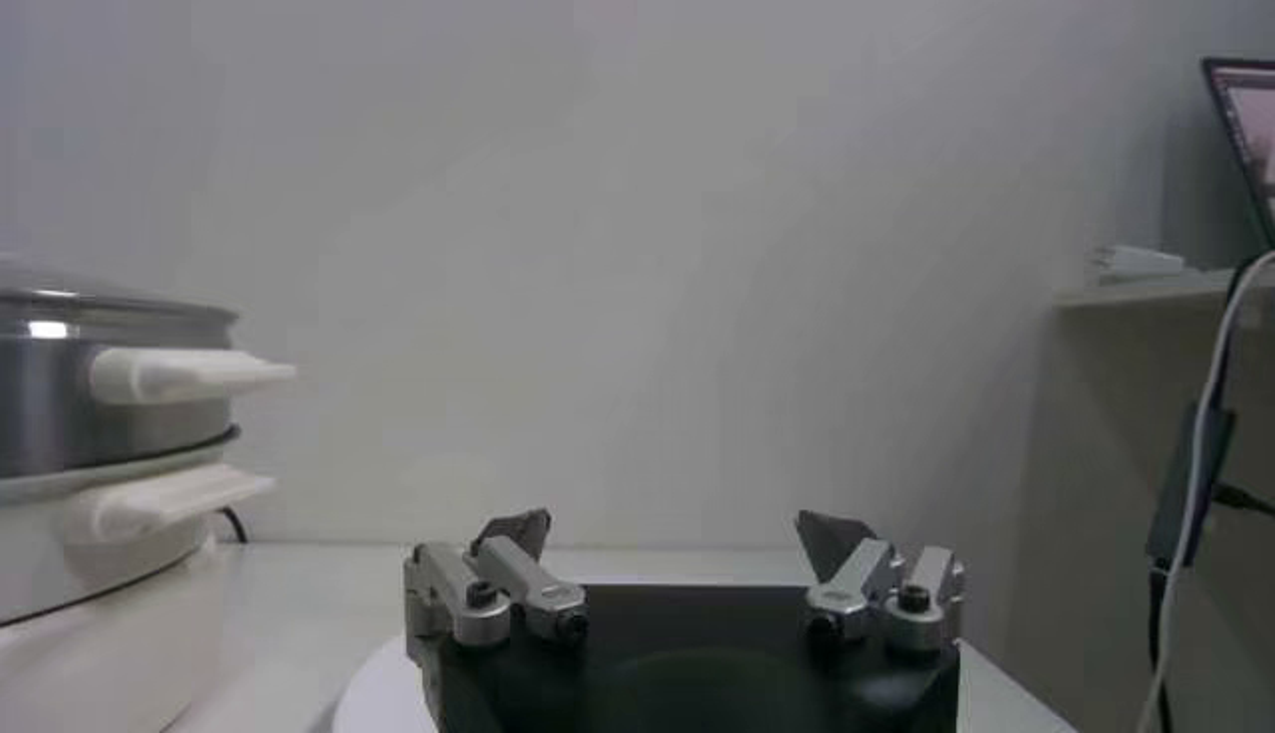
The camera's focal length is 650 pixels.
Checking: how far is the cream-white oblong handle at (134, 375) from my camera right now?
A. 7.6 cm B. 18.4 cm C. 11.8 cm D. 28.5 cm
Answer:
D. 28.5 cm
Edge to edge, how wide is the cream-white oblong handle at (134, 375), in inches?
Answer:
1.0 in
